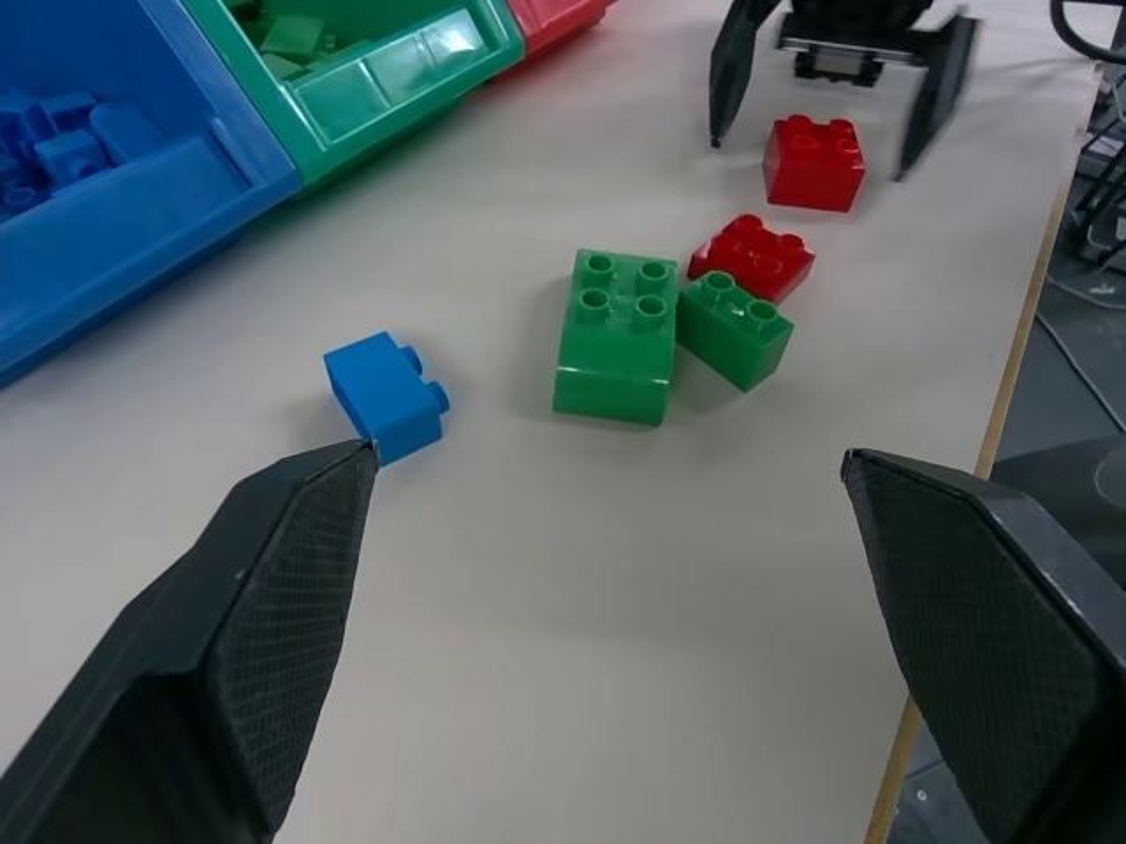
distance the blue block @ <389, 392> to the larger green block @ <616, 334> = 6 cm
